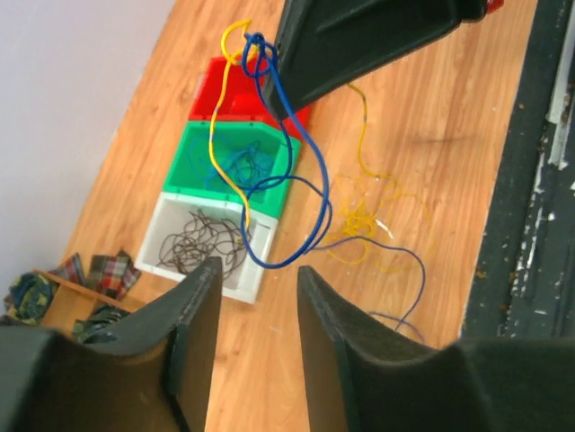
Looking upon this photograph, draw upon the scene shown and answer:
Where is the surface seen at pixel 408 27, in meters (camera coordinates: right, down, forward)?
(0.047, -0.074, 0.157)

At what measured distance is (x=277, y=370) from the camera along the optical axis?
500 millimetres

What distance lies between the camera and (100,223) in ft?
2.377

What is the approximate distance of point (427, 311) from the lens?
45.8 cm

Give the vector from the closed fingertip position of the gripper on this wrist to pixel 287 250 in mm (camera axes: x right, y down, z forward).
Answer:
(11, 29, 403)

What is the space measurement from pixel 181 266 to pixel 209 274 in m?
0.460

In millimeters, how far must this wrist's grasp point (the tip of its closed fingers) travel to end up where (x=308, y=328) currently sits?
43

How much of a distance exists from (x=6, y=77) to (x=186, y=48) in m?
0.339

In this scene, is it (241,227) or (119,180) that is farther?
(119,180)

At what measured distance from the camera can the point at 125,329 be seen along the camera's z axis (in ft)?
0.251

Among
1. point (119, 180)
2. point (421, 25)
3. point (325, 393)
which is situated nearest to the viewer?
point (325, 393)

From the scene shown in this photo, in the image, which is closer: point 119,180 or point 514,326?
point 514,326

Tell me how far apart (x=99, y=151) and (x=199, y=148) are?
286 mm

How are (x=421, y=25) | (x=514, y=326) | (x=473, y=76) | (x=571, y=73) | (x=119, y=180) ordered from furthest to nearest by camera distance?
(x=119, y=180) → (x=473, y=76) → (x=571, y=73) → (x=514, y=326) → (x=421, y=25)

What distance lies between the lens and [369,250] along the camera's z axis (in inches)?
19.95

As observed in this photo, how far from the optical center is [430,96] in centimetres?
54.5

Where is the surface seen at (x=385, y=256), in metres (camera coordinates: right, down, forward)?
(0.122, 0.050, 0.497)

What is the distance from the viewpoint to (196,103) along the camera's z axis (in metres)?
0.611

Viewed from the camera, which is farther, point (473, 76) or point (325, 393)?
point (473, 76)

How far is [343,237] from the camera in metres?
0.526

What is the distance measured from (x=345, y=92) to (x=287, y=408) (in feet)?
1.488

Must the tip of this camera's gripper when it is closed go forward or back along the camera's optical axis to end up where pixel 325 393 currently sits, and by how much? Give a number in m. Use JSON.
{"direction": "back", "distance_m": 0.064}

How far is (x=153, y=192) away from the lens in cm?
69.6

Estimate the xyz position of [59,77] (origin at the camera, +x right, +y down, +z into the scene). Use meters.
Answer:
(-0.416, -0.252, 0.676)

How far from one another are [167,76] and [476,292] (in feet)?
2.256

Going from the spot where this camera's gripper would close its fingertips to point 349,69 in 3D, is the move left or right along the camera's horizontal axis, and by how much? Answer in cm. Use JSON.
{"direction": "right", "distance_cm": 3.6}

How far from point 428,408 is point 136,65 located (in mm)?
909
